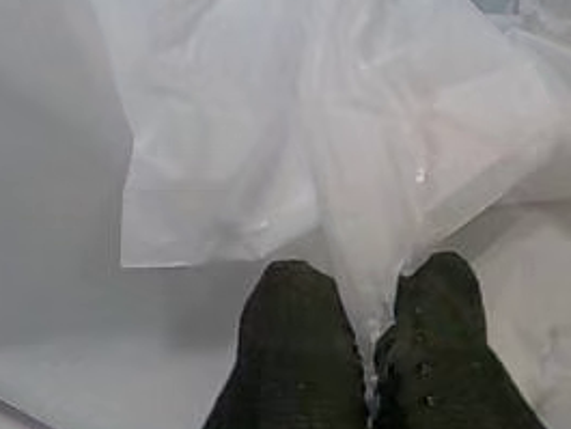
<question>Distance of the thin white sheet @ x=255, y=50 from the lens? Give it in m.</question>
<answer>The distance from the camera to the thin white sheet @ x=255, y=50 is 0.102 m.</answer>
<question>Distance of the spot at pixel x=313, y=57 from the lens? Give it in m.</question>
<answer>The distance from the camera to the spot at pixel x=313, y=57 is 0.102 m.</answer>
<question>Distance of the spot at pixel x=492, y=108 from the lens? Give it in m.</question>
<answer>The distance from the camera to the spot at pixel x=492, y=108 is 0.103 m.</answer>
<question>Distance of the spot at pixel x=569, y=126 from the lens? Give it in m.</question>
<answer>The distance from the camera to the spot at pixel x=569, y=126 is 0.106 m.</answer>
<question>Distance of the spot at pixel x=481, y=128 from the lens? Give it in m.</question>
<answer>The distance from the camera to the spot at pixel x=481, y=128 is 0.101 m.</answer>
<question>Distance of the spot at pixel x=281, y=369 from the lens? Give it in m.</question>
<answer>The distance from the camera to the spot at pixel x=281, y=369 is 0.071 m.</answer>
